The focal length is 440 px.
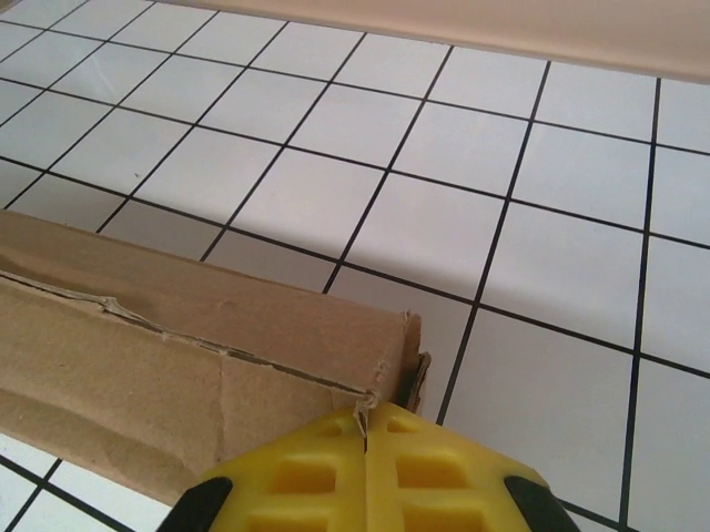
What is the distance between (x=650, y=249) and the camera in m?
0.307

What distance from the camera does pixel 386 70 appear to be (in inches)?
17.65

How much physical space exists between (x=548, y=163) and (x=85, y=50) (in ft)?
1.751

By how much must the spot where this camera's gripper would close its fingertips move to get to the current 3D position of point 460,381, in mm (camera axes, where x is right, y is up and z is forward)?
(62, -33, 172)

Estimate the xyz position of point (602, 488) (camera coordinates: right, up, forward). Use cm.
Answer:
(13.1, -11.5, 22.8)

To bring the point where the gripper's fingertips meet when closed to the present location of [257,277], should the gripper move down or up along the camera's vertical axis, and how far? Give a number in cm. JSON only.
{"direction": "up", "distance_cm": 2.9}

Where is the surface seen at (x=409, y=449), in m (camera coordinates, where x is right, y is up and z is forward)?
(0.009, -0.029, 0.071)

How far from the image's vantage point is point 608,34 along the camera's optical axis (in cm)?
43.0

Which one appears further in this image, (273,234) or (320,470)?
(273,234)

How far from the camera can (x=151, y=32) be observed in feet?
1.731

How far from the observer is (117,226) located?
356mm

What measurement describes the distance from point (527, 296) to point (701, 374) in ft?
0.348

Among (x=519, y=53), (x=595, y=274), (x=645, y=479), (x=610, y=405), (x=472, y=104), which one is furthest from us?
(x=519, y=53)

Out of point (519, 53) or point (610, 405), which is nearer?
point (610, 405)

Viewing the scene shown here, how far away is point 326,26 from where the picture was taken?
1.663 ft

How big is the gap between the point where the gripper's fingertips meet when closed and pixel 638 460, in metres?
0.218

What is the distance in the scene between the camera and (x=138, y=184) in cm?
38.2

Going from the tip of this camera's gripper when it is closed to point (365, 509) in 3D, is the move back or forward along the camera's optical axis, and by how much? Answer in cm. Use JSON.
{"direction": "back", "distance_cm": 3.7}

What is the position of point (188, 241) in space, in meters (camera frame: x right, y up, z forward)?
(-0.130, 0.023, 0.342)

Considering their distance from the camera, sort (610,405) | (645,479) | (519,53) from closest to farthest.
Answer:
(645,479), (610,405), (519,53)

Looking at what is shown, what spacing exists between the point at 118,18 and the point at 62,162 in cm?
26.9

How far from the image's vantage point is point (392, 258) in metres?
0.319

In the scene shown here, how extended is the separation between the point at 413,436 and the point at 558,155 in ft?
1.155

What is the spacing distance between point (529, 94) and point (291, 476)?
431 mm

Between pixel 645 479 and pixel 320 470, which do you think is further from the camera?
pixel 645 479

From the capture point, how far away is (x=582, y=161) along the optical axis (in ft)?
1.176

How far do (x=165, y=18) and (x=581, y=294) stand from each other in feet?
1.879
